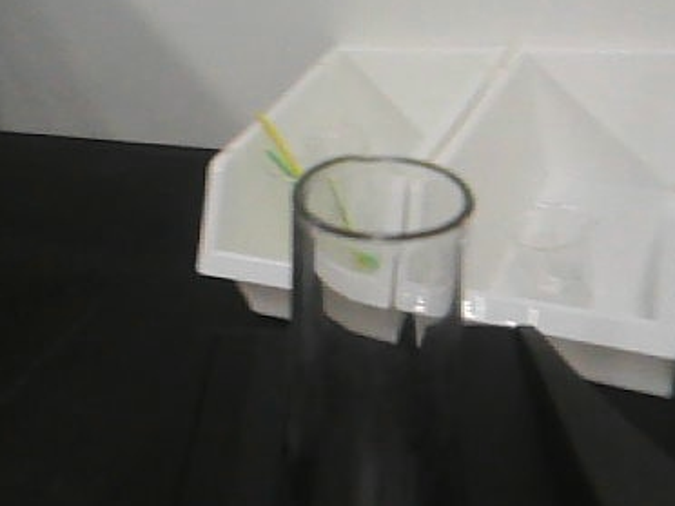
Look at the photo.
measured depth of the surface at (438,87) (inches): 28.5
camera-to-surface at (490,73) distance (inches): 26.8
spatial distance the surface at (149,51) to the surface at (666,436) (inches): 23.2
z offset the surface at (4,345) from the surface at (666,436) (inches): 9.0
depth at the surface at (11,401) (inches): 26.7
